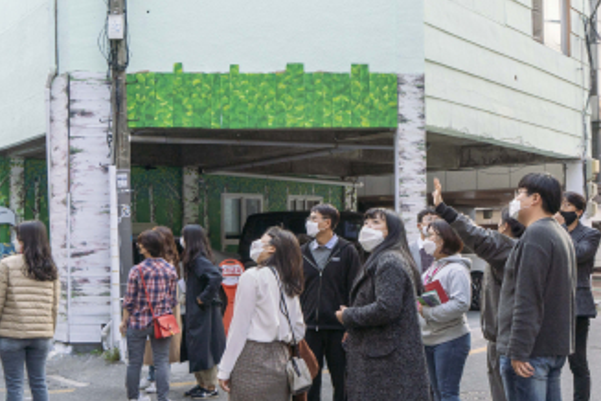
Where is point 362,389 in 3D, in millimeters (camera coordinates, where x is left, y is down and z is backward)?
(-332, 997, -3920)

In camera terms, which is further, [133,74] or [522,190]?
[133,74]

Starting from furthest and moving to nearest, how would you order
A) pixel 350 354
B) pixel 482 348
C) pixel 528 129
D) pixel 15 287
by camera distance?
pixel 528 129 > pixel 482 348 > pixel 15 287 > pixel 350 354

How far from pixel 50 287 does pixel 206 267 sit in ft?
5.79

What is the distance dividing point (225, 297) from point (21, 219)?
7.10 metres

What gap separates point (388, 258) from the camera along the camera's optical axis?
4108 millimetres

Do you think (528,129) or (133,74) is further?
(528,129)

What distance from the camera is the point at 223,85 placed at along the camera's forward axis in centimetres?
1075

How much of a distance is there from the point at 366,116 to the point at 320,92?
0.74m

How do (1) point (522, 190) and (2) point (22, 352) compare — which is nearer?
(1) point (522, 190)

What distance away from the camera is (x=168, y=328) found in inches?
286

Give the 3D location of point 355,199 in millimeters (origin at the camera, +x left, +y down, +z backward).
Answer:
(-1541, -20, -20738)

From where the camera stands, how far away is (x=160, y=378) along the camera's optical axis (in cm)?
729

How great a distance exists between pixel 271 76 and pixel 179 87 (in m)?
1.30

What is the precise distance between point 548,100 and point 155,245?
9.76 metres

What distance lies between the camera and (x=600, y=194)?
2034cm

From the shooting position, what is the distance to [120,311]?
10.5m

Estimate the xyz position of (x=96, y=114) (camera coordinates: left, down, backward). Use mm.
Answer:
(2892, -1211, -10977)

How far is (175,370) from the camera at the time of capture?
9.56 meters

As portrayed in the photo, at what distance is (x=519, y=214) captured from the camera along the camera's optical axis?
4303 millimetres

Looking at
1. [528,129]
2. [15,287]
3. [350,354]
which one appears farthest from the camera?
[528,129]

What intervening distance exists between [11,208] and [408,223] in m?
7.82

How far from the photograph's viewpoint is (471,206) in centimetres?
2470
